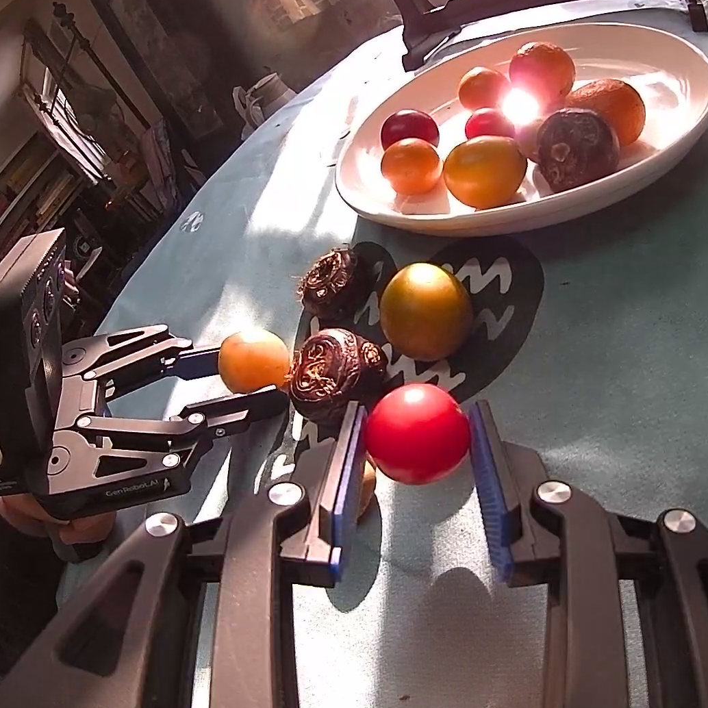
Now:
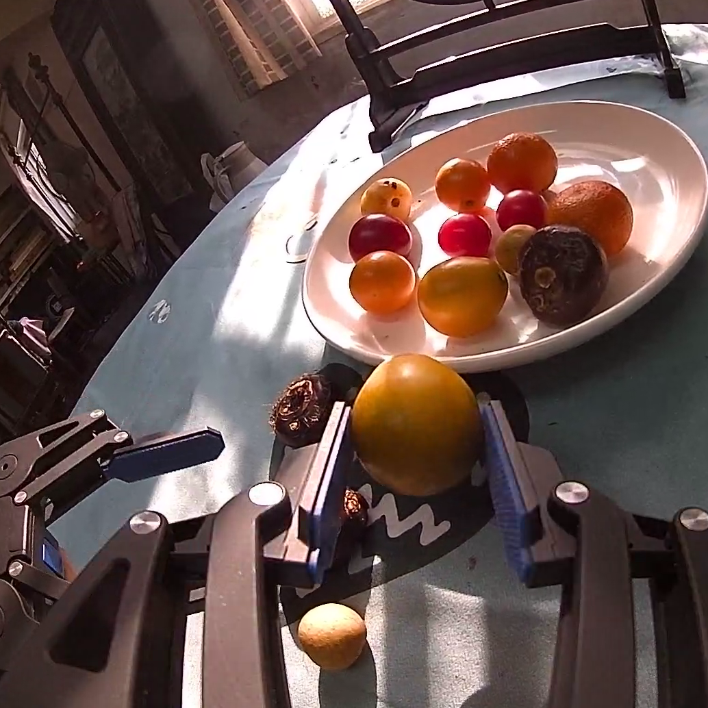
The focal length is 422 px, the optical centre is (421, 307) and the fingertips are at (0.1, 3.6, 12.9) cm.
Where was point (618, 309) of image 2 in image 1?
[628, 176]
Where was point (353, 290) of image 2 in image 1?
[384, 172]
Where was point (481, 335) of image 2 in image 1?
[501, 204]
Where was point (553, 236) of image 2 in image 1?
[568, 116]
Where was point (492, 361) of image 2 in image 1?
[512, 219]
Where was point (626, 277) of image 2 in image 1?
[637, 161]
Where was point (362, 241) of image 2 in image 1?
[393, 133]
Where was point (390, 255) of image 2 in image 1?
[419, 141]
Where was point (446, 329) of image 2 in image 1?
[469, 199]
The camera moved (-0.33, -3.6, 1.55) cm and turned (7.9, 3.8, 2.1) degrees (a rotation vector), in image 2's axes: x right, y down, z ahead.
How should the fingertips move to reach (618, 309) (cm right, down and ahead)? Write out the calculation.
Same point in image 1: (628, 176)
Lens distortion: too large to triangulate
Estimated depth ≈ 14.4 cm
Right of the camera ≈ 7.3 cm
Down from the camera ≈ 0.1 cm
From the fingertips = (right, down, depth) - fingertips = (7.3, 0.1, 14.4) - (0.1, 3.6, 12.9) = (7.2, -3.5, 1.5) cm
Between the fingers? no
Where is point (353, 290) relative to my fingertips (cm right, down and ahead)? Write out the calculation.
Same point in image 1: (384, 172)
Lens distortion: too large to triangulate
Estimated depth ≈ 23.6 cm
Right of the camera = (x - centre x) * depth / focal length = (353 - 421) * 23.6 / 422 = -3.8 cm
Down from the camera = (y - centre y) * depth / focal length = (290 - 307) * 23.6 / 422 = -1.0 cm
From the fingertips = (right, down, depth) - fingertips = (-3.8, -1.0, 23.6) - (0.1, 3.6, 12.9) = (-3.9, -4.6, 10.7) cm
Between the fingers? no
